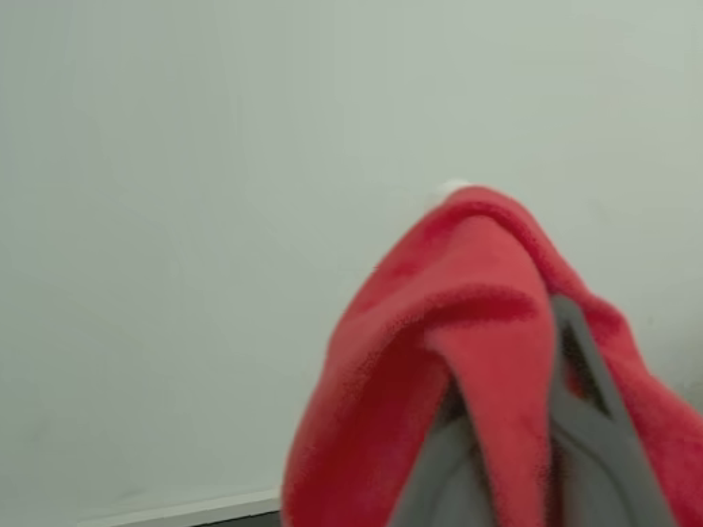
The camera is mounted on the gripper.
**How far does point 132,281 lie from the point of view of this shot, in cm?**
~70.3 centimetres

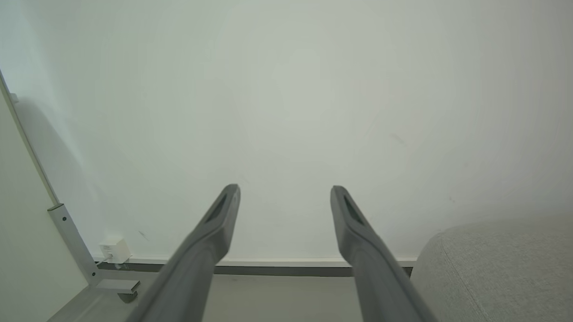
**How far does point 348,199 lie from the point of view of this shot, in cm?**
~9.7 centimetres

